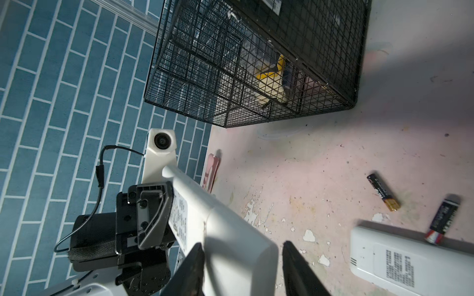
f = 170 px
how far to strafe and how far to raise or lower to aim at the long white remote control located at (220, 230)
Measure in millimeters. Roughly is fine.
left: 9 millimeters and up: 19 millimeters
